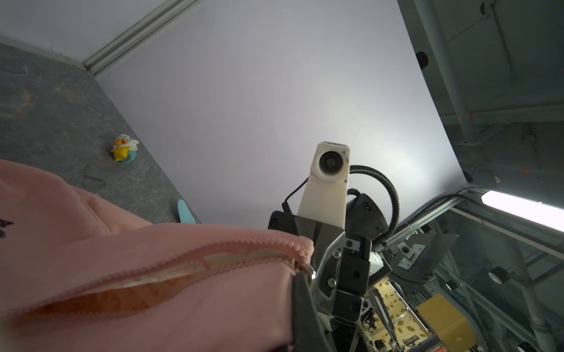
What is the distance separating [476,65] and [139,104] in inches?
116.86

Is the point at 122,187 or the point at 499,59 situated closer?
the point at 122,187

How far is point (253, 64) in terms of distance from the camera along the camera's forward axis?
2.116 feet

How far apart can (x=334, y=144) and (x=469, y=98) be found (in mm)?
2829

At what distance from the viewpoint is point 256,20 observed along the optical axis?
0.619 metres

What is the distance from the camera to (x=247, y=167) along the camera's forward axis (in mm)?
710

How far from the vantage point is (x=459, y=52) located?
202.9cm

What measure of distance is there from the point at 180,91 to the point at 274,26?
357mm

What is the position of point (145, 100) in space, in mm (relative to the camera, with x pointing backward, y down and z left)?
(-632, -217, 447)

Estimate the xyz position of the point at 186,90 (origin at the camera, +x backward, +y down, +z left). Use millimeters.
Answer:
(-640, -249, 320)

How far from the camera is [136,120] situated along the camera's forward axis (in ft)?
2.096

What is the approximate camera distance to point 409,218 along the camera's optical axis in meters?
0.797

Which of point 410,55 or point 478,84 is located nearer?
point 410,55

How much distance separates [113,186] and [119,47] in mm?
417

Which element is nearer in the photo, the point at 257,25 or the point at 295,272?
the point at 295,272

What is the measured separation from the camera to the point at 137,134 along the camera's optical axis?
2.117ft

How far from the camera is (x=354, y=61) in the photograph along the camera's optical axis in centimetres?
66.9

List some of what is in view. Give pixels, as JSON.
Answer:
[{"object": "metal ring", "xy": [306, 269]}]
